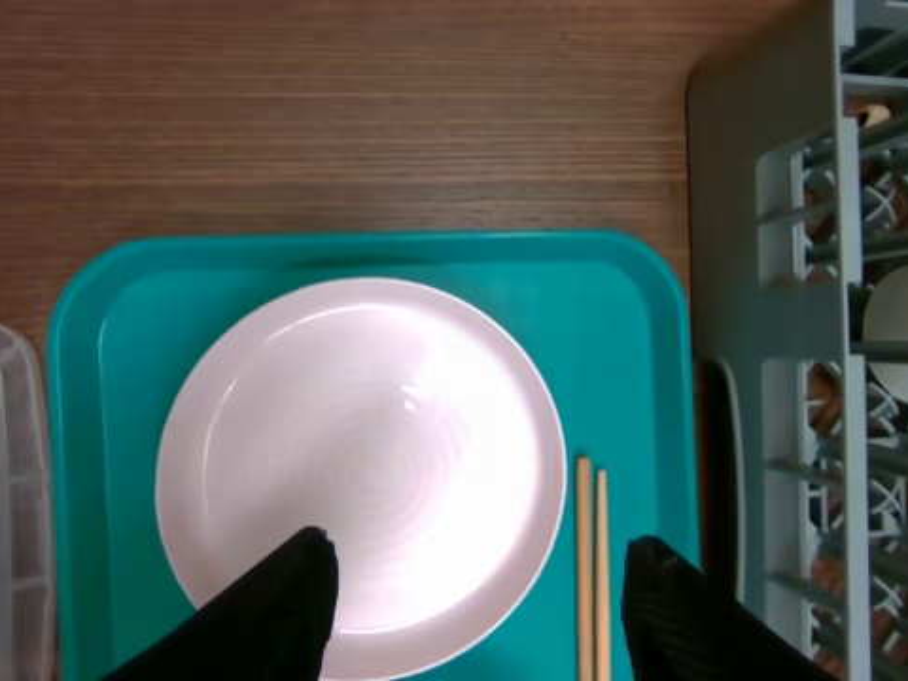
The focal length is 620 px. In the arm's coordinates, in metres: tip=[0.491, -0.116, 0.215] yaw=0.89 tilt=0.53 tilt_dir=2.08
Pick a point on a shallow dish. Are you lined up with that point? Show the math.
Shallow dish: pixel (360, 456)
Spot straight below the gripper: (387, 422)
Offset right in the image: about -0.012 m
Offset up in the image: about -0.016 m
Image right, in the arm's axes = (cos(yaw), sin(yaw)) = (cos(0.89), sin(0.89)) = (0.629, 0.777)
Image up, in the arm's axes = (-sin(yaw), cos(yaw)) = (-0.777, 0.629)
Move = offset right * image right + offset up * image up = -0.012 * (0.629, 0.777) + (-0.016) * (-0.777, 0.629) = (0.005, -0.019) m
New position = tip + move = (0.491, -0.116) + (0.005, -0.019) = (0.496, -0.135) m
Length of the move = sqrt(0.005^2 + (-0.019)^2) = 0.01965 m
Lined up (within 0.02 m)? 0.01965 < 0.02, so yes
